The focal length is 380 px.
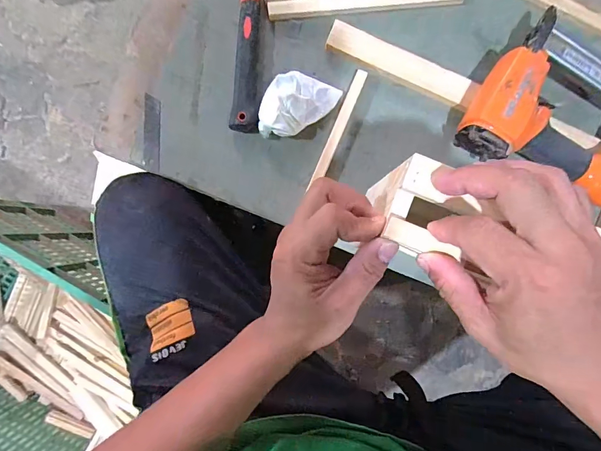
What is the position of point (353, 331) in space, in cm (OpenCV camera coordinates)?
(13.4, 26.5, 92.2)

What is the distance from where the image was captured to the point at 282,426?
366mm

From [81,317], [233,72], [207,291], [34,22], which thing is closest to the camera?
[207,291]

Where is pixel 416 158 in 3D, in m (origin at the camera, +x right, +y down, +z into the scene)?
(0.078, -0.044, 0.250)

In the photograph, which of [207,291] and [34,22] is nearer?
[207,291]

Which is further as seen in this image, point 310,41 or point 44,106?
point 44,106

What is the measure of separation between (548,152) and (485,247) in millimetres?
276

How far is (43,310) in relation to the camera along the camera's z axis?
0.879m

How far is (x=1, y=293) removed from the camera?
3.011 ft

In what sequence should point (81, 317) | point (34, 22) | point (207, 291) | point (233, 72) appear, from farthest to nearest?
point (34, 22)
point (81, 317)
point (233, 72)
point (207, 291)

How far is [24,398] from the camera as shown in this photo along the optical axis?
89.0cm

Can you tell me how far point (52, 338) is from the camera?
0.878 meters

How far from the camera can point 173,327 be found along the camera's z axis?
406 millimetres

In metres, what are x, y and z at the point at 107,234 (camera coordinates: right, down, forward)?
(-0.209, 0.011, 0.434)

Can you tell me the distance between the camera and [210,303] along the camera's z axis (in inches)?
16.13

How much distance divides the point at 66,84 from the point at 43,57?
0.249ft

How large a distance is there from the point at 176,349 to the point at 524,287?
1.115 feet

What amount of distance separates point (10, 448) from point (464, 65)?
1.053 m

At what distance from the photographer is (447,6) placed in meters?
0.452

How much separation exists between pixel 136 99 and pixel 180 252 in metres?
0.189

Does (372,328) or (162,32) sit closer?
(162,32)

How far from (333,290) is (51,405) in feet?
3.097

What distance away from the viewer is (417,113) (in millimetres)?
456
